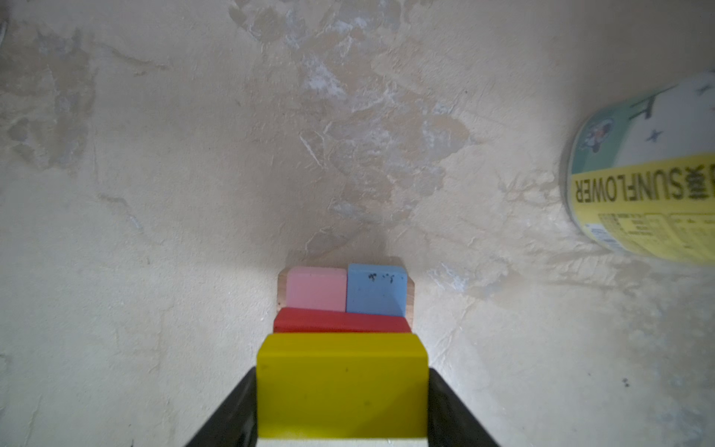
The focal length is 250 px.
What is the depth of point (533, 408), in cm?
15.0
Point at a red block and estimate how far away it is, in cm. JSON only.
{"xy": [340, 323], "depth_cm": 11.0}
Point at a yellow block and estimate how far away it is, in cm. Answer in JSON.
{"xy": [342, 391], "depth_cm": 8.9}
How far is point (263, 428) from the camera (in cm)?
8.5
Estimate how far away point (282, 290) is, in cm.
13.4
